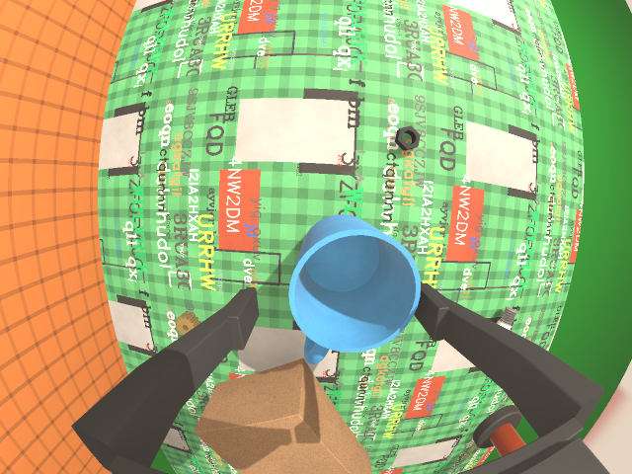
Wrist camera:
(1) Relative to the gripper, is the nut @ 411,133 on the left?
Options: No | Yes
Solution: No
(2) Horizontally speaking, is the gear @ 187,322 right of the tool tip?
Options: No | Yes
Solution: No
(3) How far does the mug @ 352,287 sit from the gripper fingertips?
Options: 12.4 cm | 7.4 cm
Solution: 7.4 cm
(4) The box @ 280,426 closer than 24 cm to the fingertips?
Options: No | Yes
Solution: Yes
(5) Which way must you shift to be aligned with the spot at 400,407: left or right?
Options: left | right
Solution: right
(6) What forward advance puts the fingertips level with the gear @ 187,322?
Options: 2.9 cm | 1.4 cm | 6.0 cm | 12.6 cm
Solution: 6.0 cm
